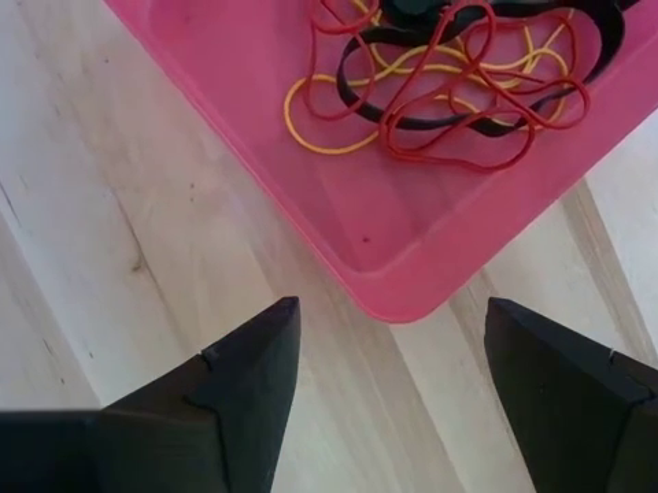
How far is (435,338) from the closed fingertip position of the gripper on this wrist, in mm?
122

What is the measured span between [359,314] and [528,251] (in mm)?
95

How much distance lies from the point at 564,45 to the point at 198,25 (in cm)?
18.5

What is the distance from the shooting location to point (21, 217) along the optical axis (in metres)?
0.203

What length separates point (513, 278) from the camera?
0.744ft

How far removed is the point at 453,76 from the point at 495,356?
0.167m

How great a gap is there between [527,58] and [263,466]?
0.750ft

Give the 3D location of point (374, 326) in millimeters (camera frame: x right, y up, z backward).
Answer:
(23, -39, -218)

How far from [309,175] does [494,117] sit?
0.098 metres

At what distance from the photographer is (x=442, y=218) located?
0.727 feet

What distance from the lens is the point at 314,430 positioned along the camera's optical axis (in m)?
0.215

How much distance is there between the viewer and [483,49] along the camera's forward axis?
217mm

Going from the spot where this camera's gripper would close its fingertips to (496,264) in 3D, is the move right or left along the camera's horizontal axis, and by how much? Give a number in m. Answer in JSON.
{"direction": "right", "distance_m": 0.069}

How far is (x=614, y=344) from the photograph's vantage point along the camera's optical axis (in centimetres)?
23.3

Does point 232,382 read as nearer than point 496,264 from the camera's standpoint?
Yes

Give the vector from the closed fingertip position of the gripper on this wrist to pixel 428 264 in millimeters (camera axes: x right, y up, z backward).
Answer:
(30, 10, -106)

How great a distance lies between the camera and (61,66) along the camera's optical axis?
0.674 feet

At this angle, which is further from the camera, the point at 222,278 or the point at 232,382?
the point at 222,278

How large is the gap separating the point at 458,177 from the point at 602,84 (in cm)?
9.8

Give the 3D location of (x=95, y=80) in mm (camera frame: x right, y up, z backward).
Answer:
(-104, 75, -207)

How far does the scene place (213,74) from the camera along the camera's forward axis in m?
0.211

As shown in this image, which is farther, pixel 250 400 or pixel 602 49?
pixel 602 49

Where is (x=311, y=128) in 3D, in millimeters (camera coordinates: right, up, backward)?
(-8, 57, -215)

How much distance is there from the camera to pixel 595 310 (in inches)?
9.11

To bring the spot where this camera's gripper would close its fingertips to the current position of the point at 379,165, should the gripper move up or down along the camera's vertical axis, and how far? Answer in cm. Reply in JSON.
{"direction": "up", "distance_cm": 5.9}
